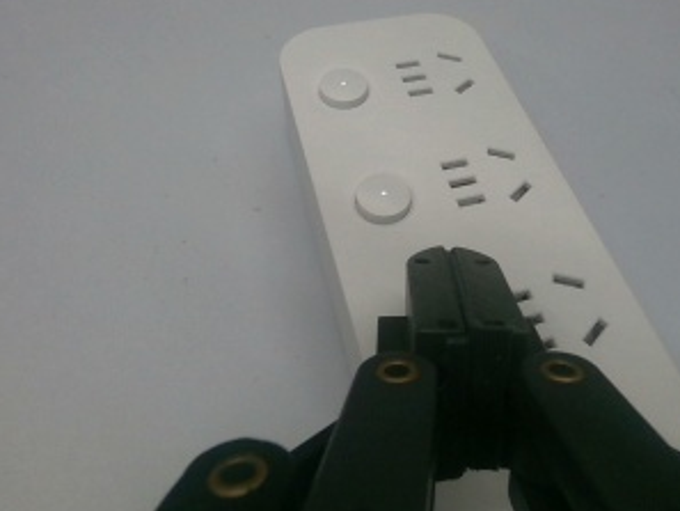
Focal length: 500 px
<question>Compare the depth of point (x=95, y=115) and point (x=49, y=278). Which is farther?</question>
<answer>point (x=95, y=115)</answer>
<question>Find the distance between point (x=477, y=248) and the camera. Measure in cm.</question>
<answer>11.8 cm</answer>
<question>depth from camera for point (x=227, y=358)
Measure in cm.</question>
<answer>14.1 cm</answer>
<question>For this photo, is point (x=408, y=17) or point (x=415, y=168) closer to the camera?</question>
<answer>point (x=415, y=168)</answer>
<question>Tell me the distance between point (x=408, y=17) and point (x=227, y=358). Measure in cm.</question>
<answer>12.3 cm</answer>
<question>Along the viewing direction, how far away is point (x=113, y=76)? Measure in cm.</question>
<answer>19.8 cm</answer>
<question>Quick check: how far is point (x=49, y=278) from point (x=477, y=248)? Measure in cm.</question>
<answer>12.3 cm</answer>
<question>How far are point (x=113, y=76) and point (x=95, y=115) from each other? Measure in cm.</question>
<answer>2.0 cm</answer>
